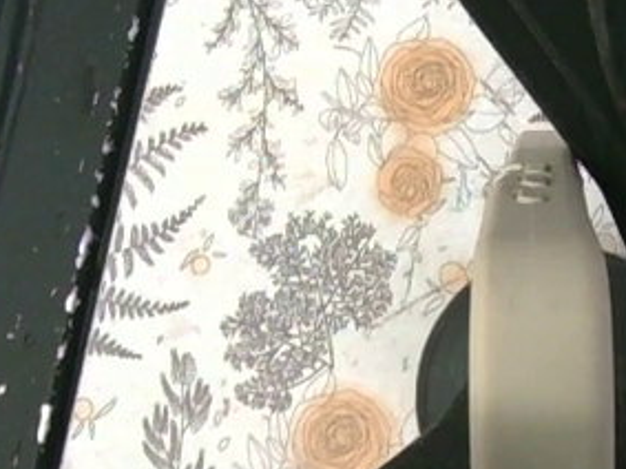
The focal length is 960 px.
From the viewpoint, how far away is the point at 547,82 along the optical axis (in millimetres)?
154

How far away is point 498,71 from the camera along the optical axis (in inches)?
15.29

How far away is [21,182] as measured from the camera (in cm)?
43.1

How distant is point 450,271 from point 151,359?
0.124 m

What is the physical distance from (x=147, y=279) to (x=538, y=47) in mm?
286

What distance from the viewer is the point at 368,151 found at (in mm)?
399

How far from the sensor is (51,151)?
0.430m

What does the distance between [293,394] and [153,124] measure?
0.409 feet

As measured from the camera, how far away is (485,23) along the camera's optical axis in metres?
0.157

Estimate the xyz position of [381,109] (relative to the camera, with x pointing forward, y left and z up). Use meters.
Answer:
(0.400, -0.029, 0.051)

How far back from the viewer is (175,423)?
404mm

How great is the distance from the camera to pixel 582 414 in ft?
0.248

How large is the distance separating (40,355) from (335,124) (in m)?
0.148

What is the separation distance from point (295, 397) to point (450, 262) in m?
0.081

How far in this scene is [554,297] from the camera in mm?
83

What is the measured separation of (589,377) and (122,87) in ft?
1.219

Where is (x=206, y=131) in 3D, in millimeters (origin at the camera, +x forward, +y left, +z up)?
(416, 40, 42)

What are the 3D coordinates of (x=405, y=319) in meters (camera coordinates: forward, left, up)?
(0.387, -0.038, -0.034)
